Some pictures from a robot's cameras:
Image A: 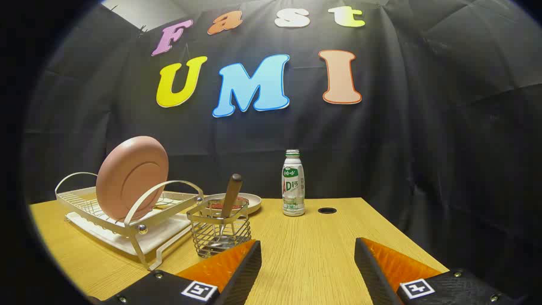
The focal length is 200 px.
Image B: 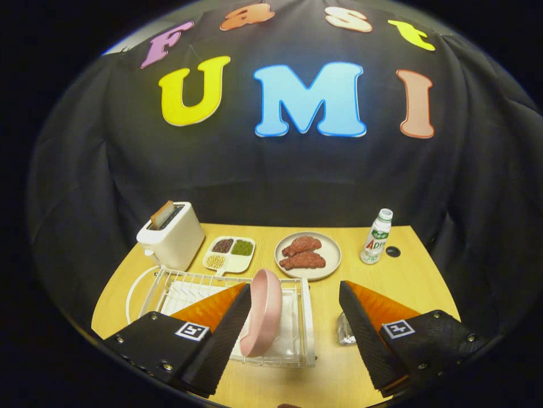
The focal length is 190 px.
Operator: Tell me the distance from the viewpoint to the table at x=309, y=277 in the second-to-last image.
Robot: 19.6 centimetres
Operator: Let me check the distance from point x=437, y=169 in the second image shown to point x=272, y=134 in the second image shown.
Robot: 64.8 centimetres
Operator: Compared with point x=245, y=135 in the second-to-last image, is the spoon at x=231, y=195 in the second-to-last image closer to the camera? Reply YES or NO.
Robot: YES
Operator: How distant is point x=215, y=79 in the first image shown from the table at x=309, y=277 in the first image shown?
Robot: 92.8 centimetres
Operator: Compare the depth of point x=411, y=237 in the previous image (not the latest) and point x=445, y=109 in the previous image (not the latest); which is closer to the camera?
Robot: Point x=445, y=109 in the previous image (not the latest)
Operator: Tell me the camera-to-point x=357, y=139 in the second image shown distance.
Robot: 51.3 centimetres
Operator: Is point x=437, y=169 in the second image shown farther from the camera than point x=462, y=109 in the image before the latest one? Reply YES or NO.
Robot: YES
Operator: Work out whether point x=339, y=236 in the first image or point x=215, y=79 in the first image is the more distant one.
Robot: Point x=215, y=79 in the first image
